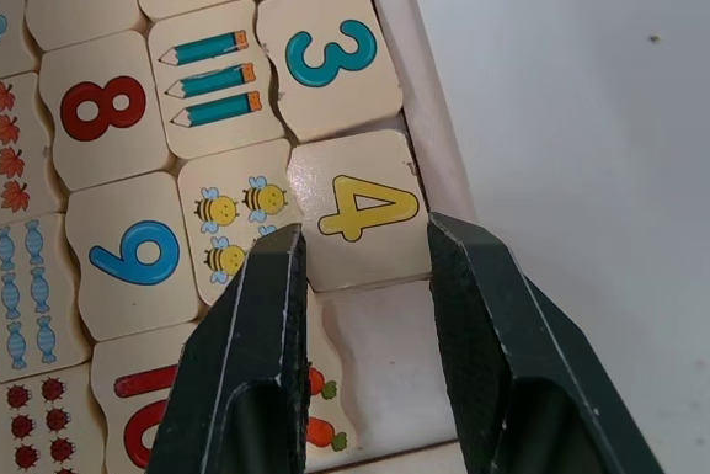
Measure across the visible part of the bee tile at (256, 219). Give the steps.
Physical span: about 2.7 cm
Edges: (187, 233), (300, 211)
Span in the image = sqrt((300 - 187)^2 + (233 - 211)^2) = 115 px
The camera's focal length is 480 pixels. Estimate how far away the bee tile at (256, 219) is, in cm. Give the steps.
Distance = focal length * physical span / span in the image = 480 * 2.7 / 115 = 11.3 cm
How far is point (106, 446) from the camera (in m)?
0.109
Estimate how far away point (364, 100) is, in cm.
11.0
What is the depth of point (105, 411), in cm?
11.0
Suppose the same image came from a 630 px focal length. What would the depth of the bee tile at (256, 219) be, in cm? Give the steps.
Distance = focal length * physical span / span in the image = 630 * 2.7 / 115 = 14.8 cm
